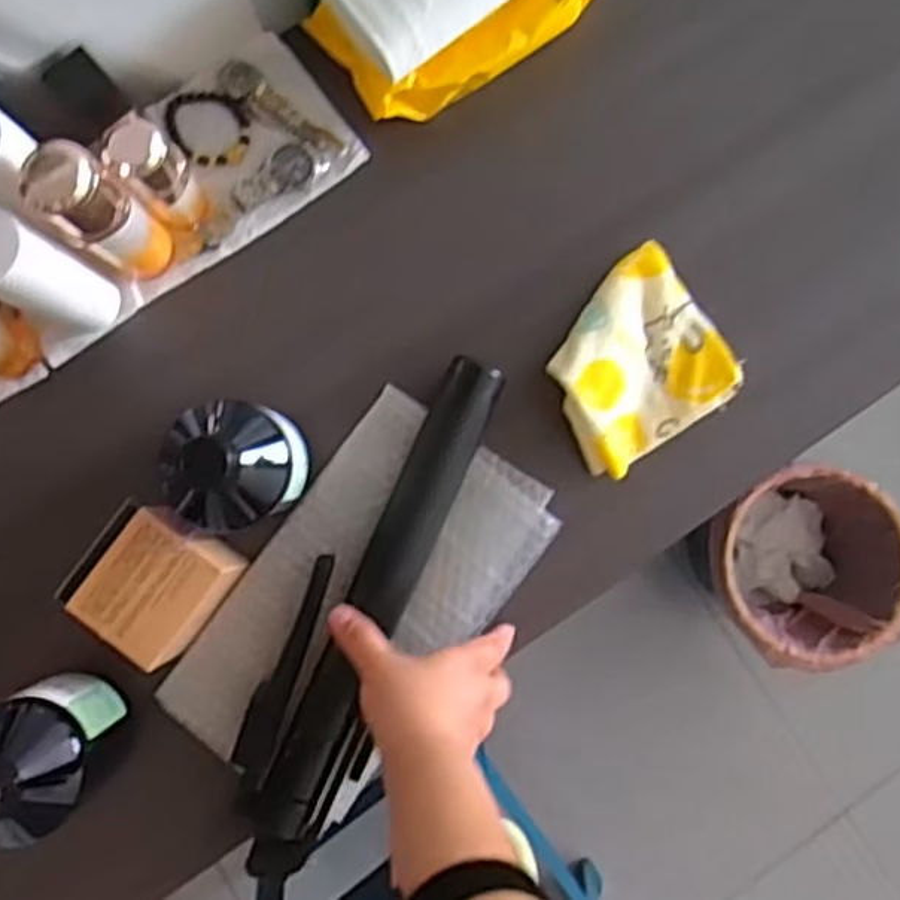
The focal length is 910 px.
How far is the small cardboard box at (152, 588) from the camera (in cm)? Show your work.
Opposite edges: (220, 541), (129, 662)
Actual span ≈ 9.6 cm
Span in pixels = √((220 - 129)² + (662 - 541)²) = 151 px
Distance = focal length · actual span / span in pixels = 910 · 9.6 / 151 = 57.9 cm
